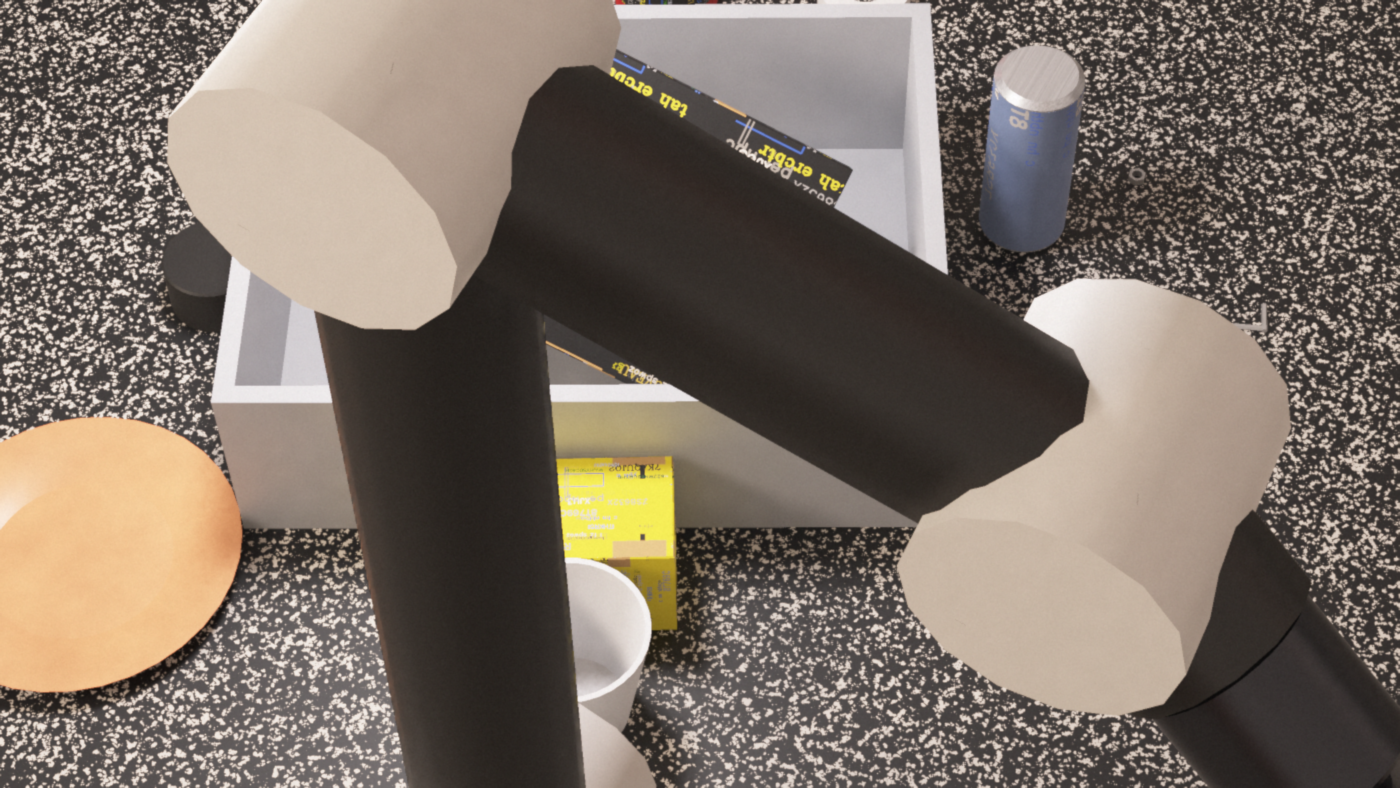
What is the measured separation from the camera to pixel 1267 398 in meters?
0.94

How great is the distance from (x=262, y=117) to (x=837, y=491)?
0.73m

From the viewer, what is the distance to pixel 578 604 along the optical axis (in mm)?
1444

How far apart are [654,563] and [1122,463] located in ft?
1.88

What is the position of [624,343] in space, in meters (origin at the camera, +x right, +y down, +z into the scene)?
(-0.025, -0.017, 0.879)

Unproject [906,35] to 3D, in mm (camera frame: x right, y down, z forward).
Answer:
(125, -217, 1620)

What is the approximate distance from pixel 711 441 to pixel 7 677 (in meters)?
0.41

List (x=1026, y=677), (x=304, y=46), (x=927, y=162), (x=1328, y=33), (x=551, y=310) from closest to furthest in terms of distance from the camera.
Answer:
(x=304, y=46) → (x=551, y=310) → (x=1026, y=677) → (x=927, y=162) → (x=1328, y=33)

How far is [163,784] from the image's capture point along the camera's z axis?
1.43 meters

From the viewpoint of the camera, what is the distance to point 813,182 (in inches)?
59.84

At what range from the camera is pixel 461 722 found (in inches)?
43.84

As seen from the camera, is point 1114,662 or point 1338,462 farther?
point 1338,462

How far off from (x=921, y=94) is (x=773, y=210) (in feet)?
2.34

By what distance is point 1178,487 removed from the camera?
0.89 metres

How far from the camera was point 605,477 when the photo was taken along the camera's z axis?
1463 millimetres

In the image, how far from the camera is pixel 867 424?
2.901 ft

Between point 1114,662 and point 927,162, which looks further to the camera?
point 927,162
